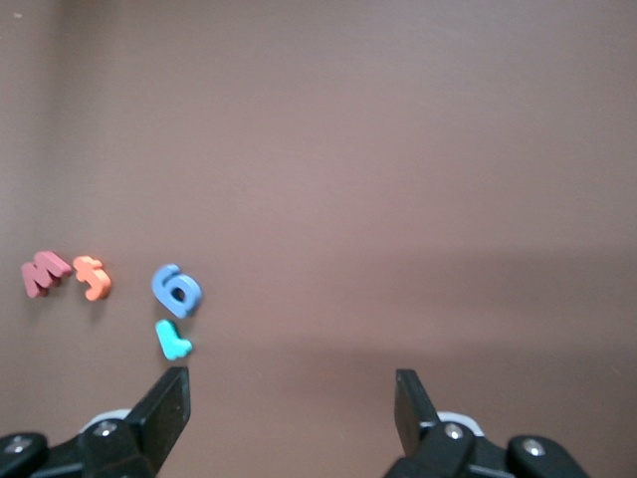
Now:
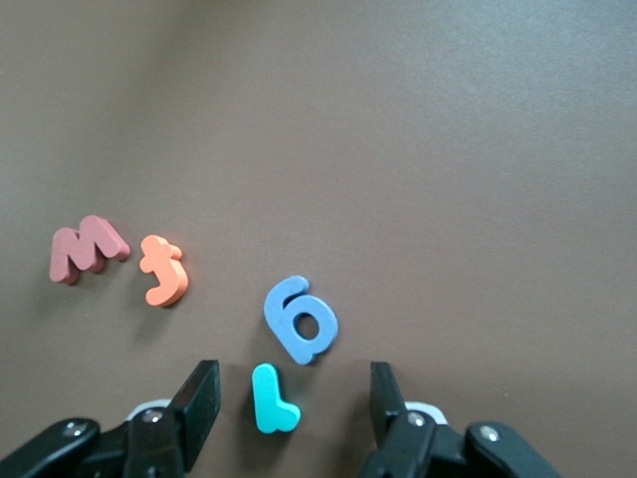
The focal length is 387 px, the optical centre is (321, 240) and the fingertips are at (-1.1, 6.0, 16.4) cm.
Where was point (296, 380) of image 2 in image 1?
[184, 326]
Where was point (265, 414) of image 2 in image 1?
[167, 349]
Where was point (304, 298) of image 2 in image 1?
[174, 279]
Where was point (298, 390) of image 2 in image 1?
[187, 331]
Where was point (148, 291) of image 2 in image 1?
[86, 292]
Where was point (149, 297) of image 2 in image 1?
[88, 296]
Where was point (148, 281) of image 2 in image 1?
[85, 286]
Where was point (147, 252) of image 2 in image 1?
[78, 269]
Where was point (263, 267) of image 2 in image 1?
[151, 261]
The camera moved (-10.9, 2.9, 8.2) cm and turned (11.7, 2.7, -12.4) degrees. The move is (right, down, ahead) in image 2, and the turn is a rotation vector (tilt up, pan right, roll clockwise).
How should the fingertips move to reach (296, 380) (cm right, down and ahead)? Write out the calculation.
In image 1: (184, 326)
Lens distortion: small
Without the rotation = (184, 326) rotated by (-11.7, -2.7, 12.4) degrees = (128, 379)
Disparity in x = 128 − 296 = -168 px
Pixels from centre = 128 − 321 = -193 px
Depth = (focal length × move right − pixels from centre × move ahead) ÷ disparity = (387 × (-10.9) − (-193) × 8.2) ÷ (-168) = (-4218.3 − (-1582.6)) ÷ (-168) = -2635.7 ÷ (-168) = 15.7 cm
Right of the camera = (x − centre x) × depth ÷ focal length = (296 − 321) × 15.7 ÷ 387 = -1.0 cm
Down from the camera = (y − centre y) × depth ÷ focal length = (380 − 240) × 15.7 ÷ 387 = 5.7 cm
From the fingertips = (right, down, depth) − fingertips = (-1.0, 5.7, 15.7) − (-1.1, 6.0, 16.4) = (0.1, -0.3, -0.7) cm
If I closed now, would that point be between the fingertips? yes
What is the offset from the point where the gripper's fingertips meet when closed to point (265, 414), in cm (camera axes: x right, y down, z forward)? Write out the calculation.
In image 1: (167, 349)
Lens distortion: small
Without the rotation = (167, 349) rotated by (-11.7, -2.7, 12.4) degrees = (102, 401)
Disparity in x = 102 − 265 = -163 px
Pixels from centre = 102 − 321 = -219 px
Depth = (focal length × move right − pixels from centre × move ahead) ÷ disparity = (387 × (-10.9) − (-219) × 8.2) ÷ (-163) = (-4218.3 − (-1795.8)) ÷ (-163) = -2422.5 ÷ (-163) = 14.9 cm
Right of the camera = (x − centre x) × depth ÷ focal length = (265 − 321) × 14.9 ÷ 387 = -2.2 cm
Down from the camera = (y − centre y) × depth ÷ focal length = (414 − 240) × 14.9 ÷ 387 = 6.7 cm
From the fingertips = (right, down, depth) − fingertips = (-2.2, 6.7, 14.9) − (-1.1, 6.0, 16.4) = (-1.1, 0.7, -1.5) cm
If I closed now, would that point be between the fingertips? yes
